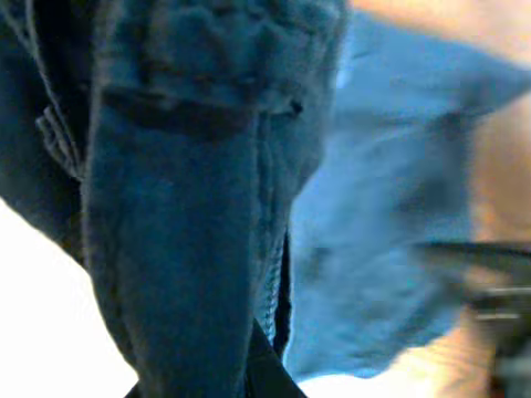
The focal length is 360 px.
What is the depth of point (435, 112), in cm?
36.0
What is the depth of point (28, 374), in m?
0.225
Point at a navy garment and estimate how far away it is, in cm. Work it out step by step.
Pixel: (383, 200)
Edge pixels: (339, 373), (445, 41)
Span in pixels = √((445 − 339)² + (373 − 41)²) = 349 px
Real span ≈ 33.9 cm
Distance from the camera = focal length × real span ÷ span in pixels = 360 × 33.9 ÷ 349 = 35.0 cm
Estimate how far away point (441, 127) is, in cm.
36.8
